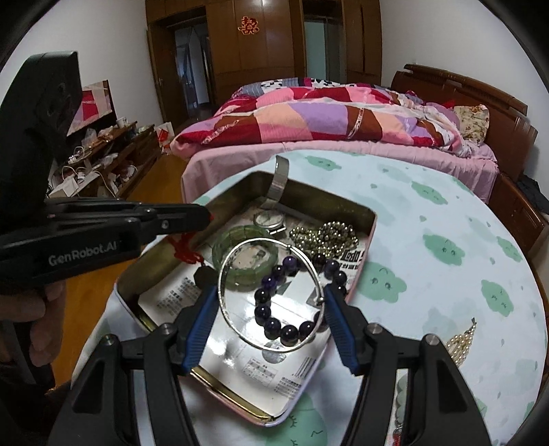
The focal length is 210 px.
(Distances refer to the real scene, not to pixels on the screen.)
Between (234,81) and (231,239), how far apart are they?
319.3cm

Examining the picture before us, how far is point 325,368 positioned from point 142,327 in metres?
0.13

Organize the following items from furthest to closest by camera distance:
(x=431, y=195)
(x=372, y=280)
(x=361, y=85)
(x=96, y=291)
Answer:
(x=361, y=85), (x=96, y=291), (x=431, y=195), (x=372, y=280)

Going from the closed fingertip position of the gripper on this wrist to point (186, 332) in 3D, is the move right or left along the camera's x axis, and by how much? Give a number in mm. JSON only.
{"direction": "left", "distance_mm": 33}

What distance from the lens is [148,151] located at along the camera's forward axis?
1779mm

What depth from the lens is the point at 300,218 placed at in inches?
9.22

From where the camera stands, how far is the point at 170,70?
2409 millimetres

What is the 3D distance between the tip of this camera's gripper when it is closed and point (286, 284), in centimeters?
5.4

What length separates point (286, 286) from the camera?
178mm

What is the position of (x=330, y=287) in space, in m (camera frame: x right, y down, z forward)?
(0.034, 0.029, 0.110)

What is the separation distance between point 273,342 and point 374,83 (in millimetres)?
3708

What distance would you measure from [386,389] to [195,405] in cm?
13.2

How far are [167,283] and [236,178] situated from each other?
0.644 feet

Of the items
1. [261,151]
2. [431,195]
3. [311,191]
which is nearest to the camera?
[311,191]

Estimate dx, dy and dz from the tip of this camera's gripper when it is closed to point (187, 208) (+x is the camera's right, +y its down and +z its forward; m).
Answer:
(-0.054, -0.053, 0.001)

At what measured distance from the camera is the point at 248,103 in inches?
42.68

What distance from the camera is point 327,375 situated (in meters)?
0.12

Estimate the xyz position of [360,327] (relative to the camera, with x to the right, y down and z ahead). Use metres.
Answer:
(0.038, 0.039, 0.075)

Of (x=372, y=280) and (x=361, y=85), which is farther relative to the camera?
(x=361, y=85)

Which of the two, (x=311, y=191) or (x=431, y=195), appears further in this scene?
(x=431, y=195)

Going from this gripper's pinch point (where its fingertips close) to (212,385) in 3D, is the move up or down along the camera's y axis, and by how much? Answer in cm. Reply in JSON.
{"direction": "down", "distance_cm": 6.8}

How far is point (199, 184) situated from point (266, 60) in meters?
2.68

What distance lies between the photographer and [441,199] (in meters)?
0.25

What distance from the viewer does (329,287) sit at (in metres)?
0.11

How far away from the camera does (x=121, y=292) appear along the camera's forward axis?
0.13 m

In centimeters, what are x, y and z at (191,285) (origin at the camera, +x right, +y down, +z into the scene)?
(-6.8, 4.6, 17.7)
